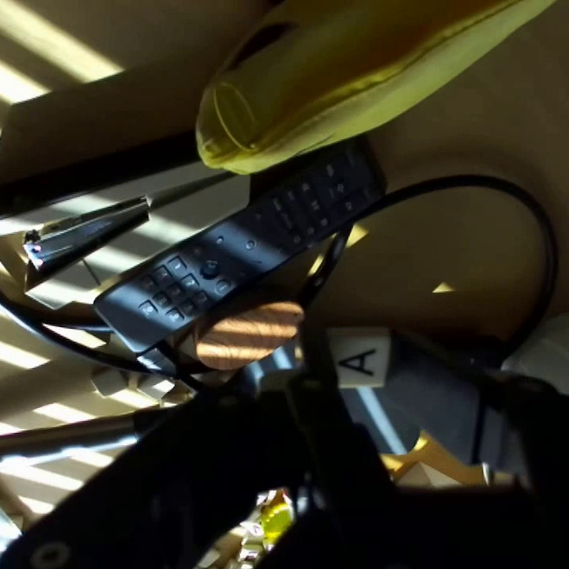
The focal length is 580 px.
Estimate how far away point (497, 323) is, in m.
0.438
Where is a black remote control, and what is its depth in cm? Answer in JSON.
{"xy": [211, 265], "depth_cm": 32.7}
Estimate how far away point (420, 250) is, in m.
0.389
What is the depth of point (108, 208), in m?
0.298
